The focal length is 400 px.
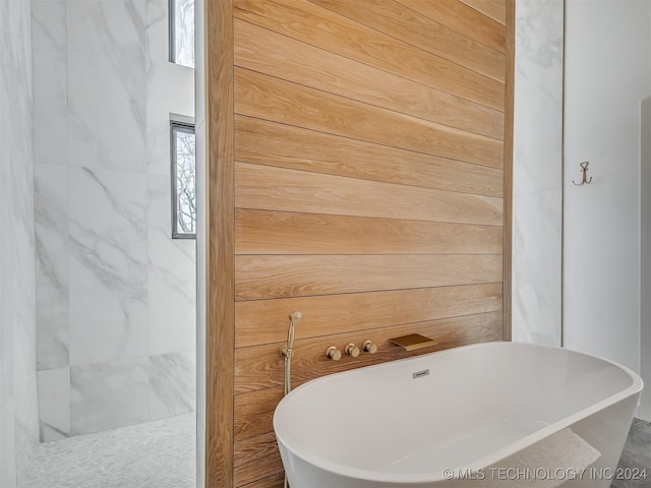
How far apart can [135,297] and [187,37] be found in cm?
199

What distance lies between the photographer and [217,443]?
1.47 metres

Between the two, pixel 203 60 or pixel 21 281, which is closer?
pixel 203 60

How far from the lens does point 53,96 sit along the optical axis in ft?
8.27

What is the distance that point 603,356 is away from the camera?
2.67 metres

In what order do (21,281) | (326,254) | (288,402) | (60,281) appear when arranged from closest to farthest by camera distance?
(288,402) → (326,254) → (21,281) → (60,281)

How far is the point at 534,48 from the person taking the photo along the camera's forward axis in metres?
3.19

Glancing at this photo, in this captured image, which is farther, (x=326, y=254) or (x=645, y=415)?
(x=645, y=415)

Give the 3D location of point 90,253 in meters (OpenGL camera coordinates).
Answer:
(-1.53, -0.06, -2.61)

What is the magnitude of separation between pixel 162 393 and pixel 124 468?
0.66 m

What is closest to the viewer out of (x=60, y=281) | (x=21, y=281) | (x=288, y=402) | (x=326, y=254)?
(x=288, y=402)

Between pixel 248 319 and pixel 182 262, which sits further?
pixel 182 262

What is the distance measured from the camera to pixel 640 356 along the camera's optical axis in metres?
2.51

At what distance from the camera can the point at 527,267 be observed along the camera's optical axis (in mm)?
3184

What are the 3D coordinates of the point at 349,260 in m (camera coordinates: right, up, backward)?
(0.11, -0.08, -1.84)

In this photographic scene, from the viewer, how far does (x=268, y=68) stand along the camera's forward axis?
1.60 m

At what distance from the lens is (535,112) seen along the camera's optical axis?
3146 mm

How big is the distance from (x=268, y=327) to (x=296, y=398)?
0.98ft

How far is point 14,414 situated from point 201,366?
117 cm

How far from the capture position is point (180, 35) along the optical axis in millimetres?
3055

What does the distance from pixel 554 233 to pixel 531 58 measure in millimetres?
1416

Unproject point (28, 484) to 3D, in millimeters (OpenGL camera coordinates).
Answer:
(-1525, -1237, -2066)

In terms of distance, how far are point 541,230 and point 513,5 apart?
1582mm
